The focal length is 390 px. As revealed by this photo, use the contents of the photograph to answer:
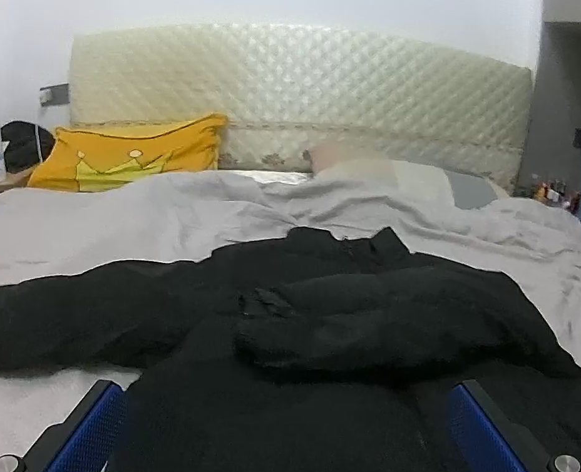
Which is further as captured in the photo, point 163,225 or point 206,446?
point 163,225

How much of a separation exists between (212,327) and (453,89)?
123.1cm

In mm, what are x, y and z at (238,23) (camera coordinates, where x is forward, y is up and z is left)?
(1181, 739, 176)

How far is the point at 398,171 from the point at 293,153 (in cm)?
39.7

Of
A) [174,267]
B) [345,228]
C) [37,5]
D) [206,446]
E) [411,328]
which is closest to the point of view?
[206,446]

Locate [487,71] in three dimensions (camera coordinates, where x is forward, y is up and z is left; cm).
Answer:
(121.5, 62.9, -73.1)

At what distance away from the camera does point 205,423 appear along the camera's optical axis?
0.332 metres

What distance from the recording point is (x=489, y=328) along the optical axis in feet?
1.369

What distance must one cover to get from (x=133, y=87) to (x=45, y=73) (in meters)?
0.486

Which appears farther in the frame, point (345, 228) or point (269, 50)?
point (269, 50)

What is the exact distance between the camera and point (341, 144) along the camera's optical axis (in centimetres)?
128.8

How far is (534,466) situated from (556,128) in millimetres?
1731

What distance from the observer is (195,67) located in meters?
1.217

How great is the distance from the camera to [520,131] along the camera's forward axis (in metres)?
1.307

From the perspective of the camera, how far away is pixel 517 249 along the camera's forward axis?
32.67 inches

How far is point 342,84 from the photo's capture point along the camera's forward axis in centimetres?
125.9

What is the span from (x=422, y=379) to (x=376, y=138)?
106.6 cm

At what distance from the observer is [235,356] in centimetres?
41.5

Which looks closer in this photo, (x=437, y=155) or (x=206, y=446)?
(x=206, y=446)

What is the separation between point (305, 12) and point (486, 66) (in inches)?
27.23

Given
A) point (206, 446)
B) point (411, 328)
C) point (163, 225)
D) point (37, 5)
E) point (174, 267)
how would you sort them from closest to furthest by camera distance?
point (206, 446) < point (411, 328) < point (174, 267) < point (163, 225) < point (37, 5)

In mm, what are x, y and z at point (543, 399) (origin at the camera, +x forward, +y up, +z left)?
(367, -193, -313)

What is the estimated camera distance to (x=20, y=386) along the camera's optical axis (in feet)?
1.206
